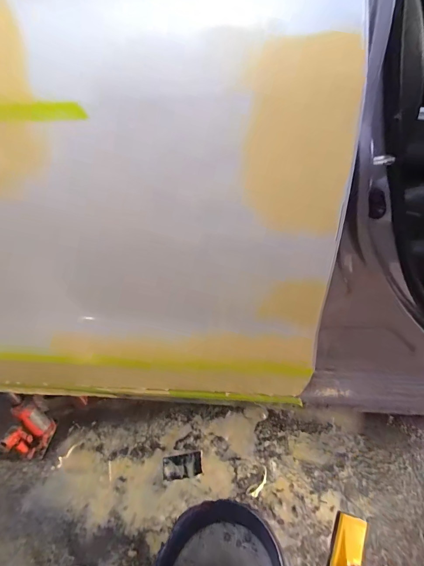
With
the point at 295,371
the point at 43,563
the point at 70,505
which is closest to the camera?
the point at 295,371

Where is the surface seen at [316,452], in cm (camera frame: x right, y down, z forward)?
(31.0, 50.0, 87.1)

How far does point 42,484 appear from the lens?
2.901ft

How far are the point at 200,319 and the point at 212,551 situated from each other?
1.592 feet

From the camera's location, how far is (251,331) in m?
0.603

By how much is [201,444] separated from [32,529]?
1.612 feet

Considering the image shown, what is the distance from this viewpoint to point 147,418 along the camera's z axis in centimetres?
101.4

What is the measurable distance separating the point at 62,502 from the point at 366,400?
0.864 meters

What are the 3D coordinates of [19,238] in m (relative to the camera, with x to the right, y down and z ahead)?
(-0.557, -0.128, 0.850)

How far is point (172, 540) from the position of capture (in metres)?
0.554

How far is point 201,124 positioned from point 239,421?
877 millimetres

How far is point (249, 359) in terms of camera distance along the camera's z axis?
1.971ft

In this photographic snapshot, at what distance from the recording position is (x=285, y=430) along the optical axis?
3.074ft

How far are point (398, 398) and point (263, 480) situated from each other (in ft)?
1.481

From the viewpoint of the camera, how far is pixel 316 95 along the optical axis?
1.053 feet

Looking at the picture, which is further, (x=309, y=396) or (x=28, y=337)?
(x=28, y=337)

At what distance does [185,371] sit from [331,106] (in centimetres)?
51.6

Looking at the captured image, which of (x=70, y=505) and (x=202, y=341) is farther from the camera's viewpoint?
(x=70, y=505)

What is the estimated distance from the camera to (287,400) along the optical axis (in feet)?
1.933

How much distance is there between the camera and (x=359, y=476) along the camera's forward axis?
0.806 meters

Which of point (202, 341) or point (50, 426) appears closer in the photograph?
point (202, 341)

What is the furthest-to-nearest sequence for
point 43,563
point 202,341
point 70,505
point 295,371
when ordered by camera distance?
point 70,505
point 43,563
point 202,341
point 295,371

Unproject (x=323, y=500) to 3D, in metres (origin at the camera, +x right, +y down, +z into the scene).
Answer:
(0.291, 0.569, 0.770)
